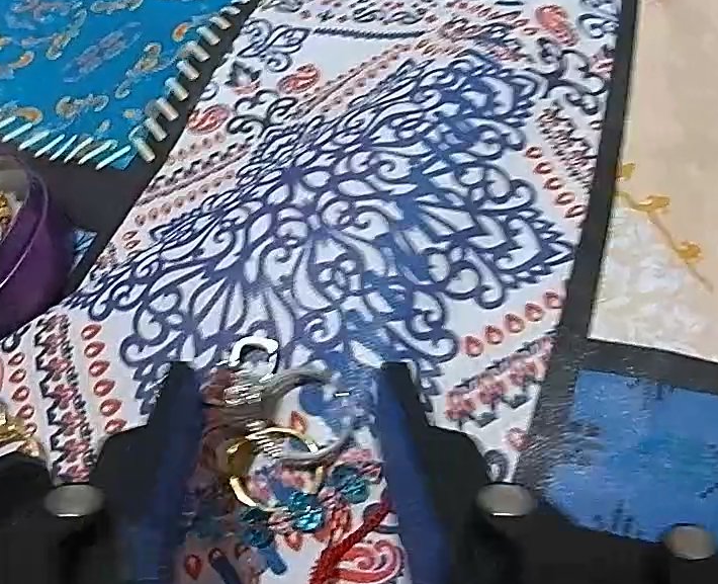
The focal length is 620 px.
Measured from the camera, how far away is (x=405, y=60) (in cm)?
20.6

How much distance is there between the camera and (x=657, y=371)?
0.394ft

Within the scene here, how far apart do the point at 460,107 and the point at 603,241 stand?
53 mm

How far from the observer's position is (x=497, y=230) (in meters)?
0.146

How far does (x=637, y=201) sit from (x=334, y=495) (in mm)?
100

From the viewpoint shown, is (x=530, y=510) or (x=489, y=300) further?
(x=489, y=300)

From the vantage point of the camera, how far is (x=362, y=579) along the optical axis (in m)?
0.107

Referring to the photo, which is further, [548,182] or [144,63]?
[144,63]

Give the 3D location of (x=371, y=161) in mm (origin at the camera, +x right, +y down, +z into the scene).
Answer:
(3, -33, 156)

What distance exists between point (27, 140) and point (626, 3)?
0.824 ft

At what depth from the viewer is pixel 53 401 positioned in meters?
0.137

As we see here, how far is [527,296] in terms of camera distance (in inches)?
5.37

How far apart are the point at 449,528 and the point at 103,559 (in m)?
0.046

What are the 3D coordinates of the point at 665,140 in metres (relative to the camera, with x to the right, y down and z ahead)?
(0.087, -0.040, 0.157)

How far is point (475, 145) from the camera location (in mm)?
156

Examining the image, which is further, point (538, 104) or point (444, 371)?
point (538, 104)

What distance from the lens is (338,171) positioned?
6.14 inches
